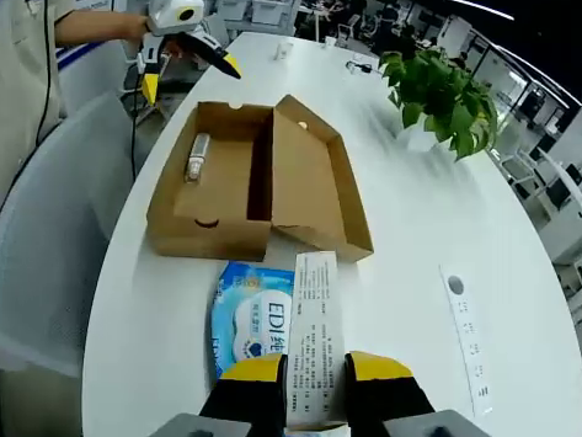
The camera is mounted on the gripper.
distance to the table at (414, 245) minus distance to the slim white carton at (315, 334) ... 0.323 metres.
lens-to-shoe box at (244, 177) distance ... 0.460 metres.
camera range to the flat white strip at (468, 337) ... 0.334 metres.
the surface at (362, 267)/the blue soft pack at (249, 325) farther from lens ... The surface at (362, 267).
spatial distance the slim white carton at (315, 334) to the blue soft pack at (249, 325) ... 0.162 metres.
dist the surface at (362, 267) to the shoe box at (244, 177) ... 0.257 metres.
distance camera to the surface at (382, 363) ... 0.085 metres.
